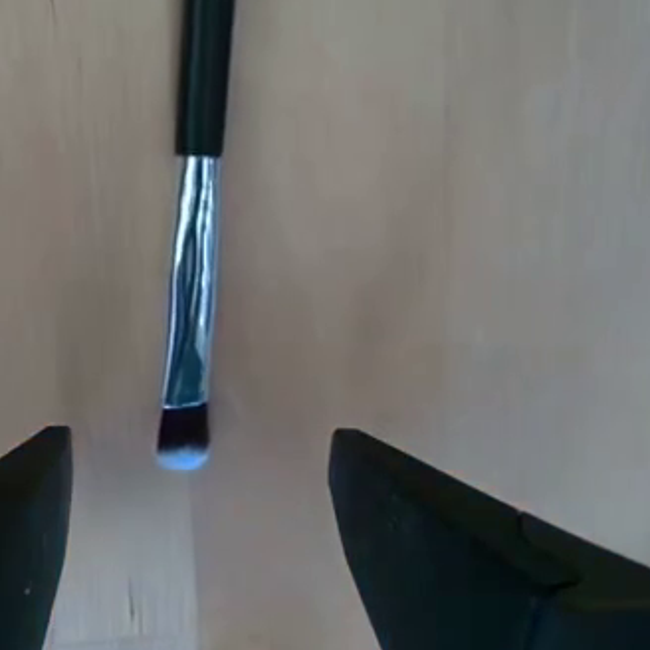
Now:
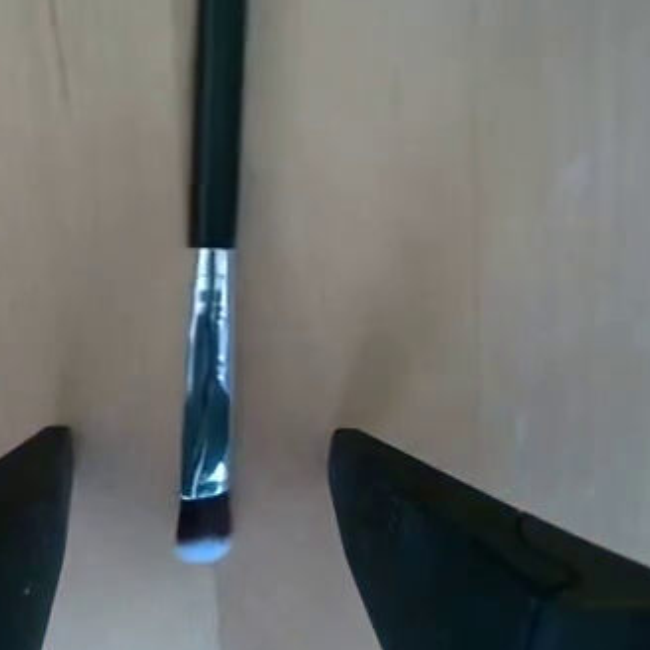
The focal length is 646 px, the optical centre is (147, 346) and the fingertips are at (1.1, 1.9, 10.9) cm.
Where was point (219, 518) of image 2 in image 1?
[198, 428]
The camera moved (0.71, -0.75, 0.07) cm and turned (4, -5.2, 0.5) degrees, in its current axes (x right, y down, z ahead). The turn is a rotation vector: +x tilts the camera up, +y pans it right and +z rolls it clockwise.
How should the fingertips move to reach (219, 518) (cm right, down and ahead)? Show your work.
Match in image 1: (198, 428)
Lens distortion: small
With the camera's turn undone = (198, 428) rotated by (-4, 5.2, -0.5) degrees = (259, 475)
Parallax in y = 475 - 518 = -43 px
Pixels from centre = 475 - 346 = 129 px
Depth = (focal length * move down - pixels from centre * move ahead) / parallax = (646 * (-0.75) - 129 * 0.07) / (-43) = (-484.5 - 9.03) / (-43) = -493.53 / (-43) = 11.5 cm
Right of the camera = (x - centre x) * depth / focal length = (219 - 147) * 11.5 / 646 = 1.3 cm
Down from the camera = (y - centre y) * depth / focal length = (518 - 346) * 11.5 / 646 = 3.1 cm
From the fingertips = (right, down, depth) - fingertips = (1.3, 3.1, 11.5) - (1.1, 1.9, 10.9) = (0.2, 1.2, 0.6) cm
If I closed now, would that point be between the fingertips? maybe
